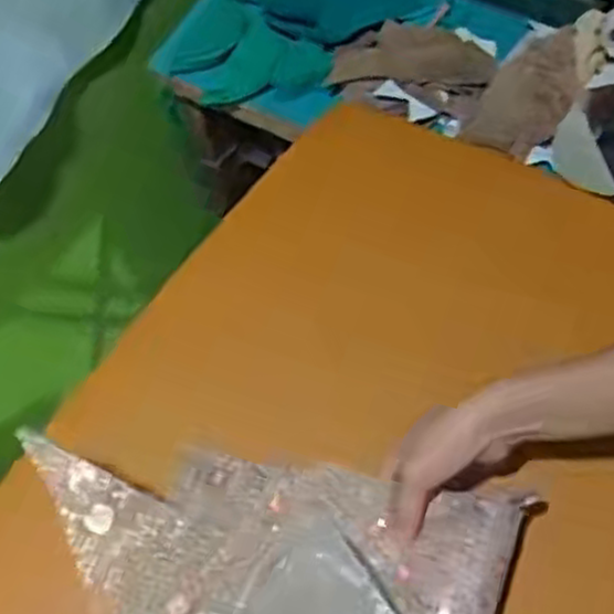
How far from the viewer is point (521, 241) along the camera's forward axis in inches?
28.62

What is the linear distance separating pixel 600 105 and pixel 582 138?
0.146 ft

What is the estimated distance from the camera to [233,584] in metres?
0.522

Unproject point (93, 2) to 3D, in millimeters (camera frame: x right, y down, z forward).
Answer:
(-257, -369, 984)

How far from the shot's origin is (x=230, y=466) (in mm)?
581

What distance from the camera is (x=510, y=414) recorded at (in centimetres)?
49.5

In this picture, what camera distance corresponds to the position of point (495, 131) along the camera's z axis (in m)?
0.900

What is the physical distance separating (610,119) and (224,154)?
0.564 metres

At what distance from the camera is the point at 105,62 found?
3.470 feet

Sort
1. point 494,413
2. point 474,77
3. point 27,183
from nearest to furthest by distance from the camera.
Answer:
point 494,413, point 474,77, point 27,183

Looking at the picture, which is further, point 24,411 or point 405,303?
point 24,411

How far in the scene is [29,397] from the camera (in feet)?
3.856

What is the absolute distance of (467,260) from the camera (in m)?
0.746

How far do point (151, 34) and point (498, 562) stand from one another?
83.0 centimetres

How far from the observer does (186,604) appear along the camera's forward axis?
519mm

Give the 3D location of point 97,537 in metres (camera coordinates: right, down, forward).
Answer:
(-0.125, 0.138, 0.513)

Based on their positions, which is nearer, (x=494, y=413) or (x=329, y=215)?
(x=494, y=413)

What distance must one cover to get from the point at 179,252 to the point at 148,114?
218mm

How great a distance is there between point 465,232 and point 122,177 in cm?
58.8

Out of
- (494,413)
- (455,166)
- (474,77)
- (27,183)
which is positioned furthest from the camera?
(27,183)

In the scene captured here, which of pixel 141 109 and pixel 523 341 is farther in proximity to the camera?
pixel 141 109

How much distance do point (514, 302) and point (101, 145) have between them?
63.6 cm

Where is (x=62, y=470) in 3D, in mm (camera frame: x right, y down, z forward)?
(-150, 101, 526)
